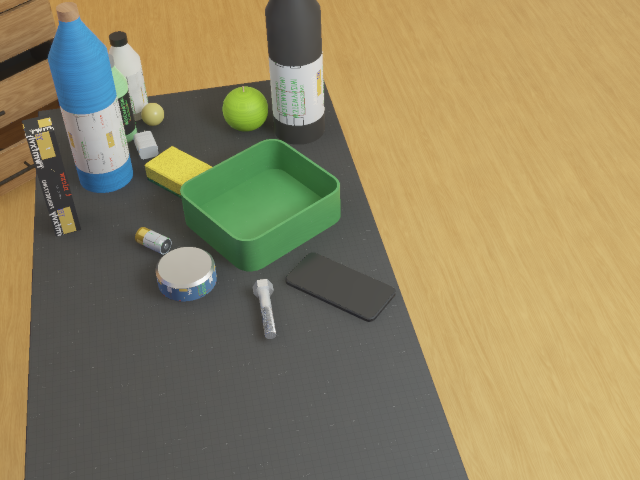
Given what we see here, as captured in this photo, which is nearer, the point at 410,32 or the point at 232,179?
the point at 232,179

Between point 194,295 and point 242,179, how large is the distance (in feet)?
0.875

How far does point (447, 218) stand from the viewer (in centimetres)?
240.1

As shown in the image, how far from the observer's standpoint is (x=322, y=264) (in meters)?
1.391

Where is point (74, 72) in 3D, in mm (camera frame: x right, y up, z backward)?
(-358, 244, -1385)

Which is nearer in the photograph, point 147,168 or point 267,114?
point 147,168

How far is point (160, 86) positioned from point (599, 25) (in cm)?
141.4

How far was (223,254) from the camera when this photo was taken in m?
1.418

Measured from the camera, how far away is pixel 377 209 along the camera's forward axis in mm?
2435

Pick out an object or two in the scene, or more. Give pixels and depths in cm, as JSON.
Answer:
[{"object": "battery", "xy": [153, 240], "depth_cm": 141.9}, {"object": "can", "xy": [186, 274], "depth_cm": 134.7}]

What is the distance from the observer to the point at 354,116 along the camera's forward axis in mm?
2737

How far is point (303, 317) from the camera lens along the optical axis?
1.327m

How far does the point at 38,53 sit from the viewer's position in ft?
8.915

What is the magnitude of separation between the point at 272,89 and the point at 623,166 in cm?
130.5

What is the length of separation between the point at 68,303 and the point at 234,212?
0.293 m

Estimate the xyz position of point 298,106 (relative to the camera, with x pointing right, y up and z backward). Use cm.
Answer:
(-3.5, 22.0, -156.6)

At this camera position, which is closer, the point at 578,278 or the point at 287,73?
the point at 287,73

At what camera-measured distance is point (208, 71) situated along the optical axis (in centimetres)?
293.5
